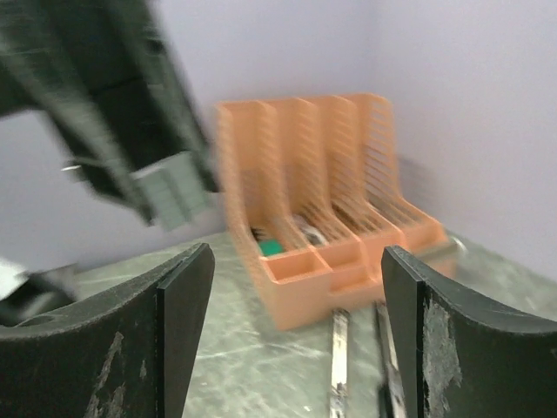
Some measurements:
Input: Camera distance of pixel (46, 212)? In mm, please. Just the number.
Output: 678
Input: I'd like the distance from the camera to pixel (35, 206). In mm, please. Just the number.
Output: 667
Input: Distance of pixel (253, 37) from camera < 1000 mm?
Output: Yes.
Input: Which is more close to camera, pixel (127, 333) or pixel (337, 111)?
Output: pixel (127, 333)
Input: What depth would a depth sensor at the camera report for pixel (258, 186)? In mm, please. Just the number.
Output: 784
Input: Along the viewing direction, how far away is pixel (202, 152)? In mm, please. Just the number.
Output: 182
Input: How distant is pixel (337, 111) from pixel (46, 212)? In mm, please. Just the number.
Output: 566
